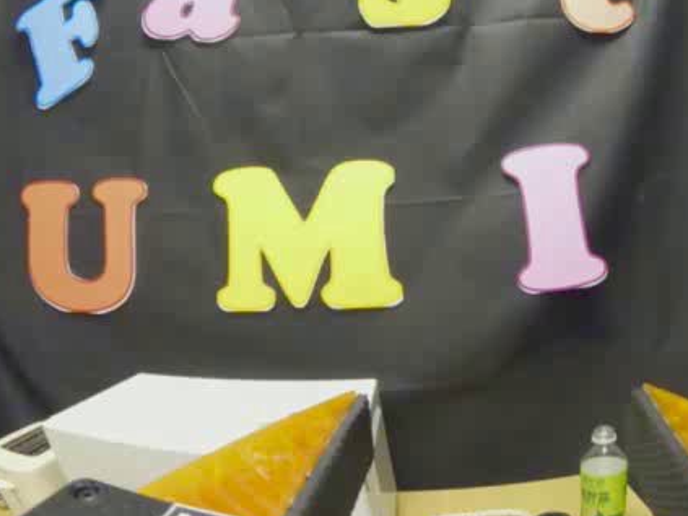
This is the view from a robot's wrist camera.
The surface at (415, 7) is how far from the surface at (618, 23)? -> 42.7 cm
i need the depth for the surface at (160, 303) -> 105.0 cm
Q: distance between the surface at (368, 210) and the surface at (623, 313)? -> 54.0 cm
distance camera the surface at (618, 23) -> 84.0 cm
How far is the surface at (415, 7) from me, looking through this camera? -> 94.4 cm
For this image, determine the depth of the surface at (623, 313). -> 88.7 cm
